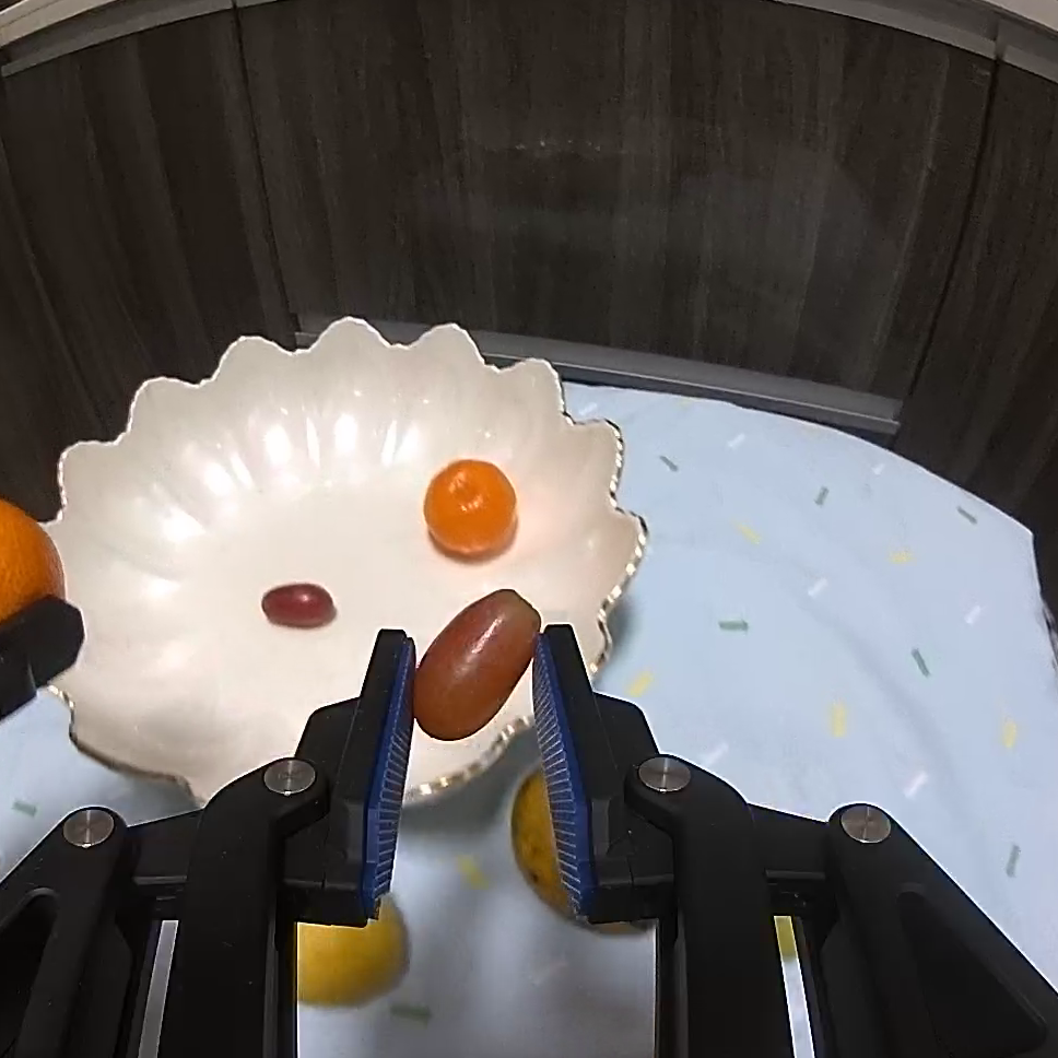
Given the dark red fruit @ (300, 604) and the red-brown oblong fruit @ (474, 670), the farther one from the lens is the dark red fruit.
From the image, the width of the red-brown oblong fruit @ (474, 670) is estimated at 16 millimeters.
Edge to edge, the small mandarin @ (471, 508) spans 45 millimeters.
The span of the red-brown oblong fruit @ (474, 670) along its longest direction is 30 millimeters.
In camera coordinates, the light blue cloth @ (846, 594) has a depth of 303 millimeters.
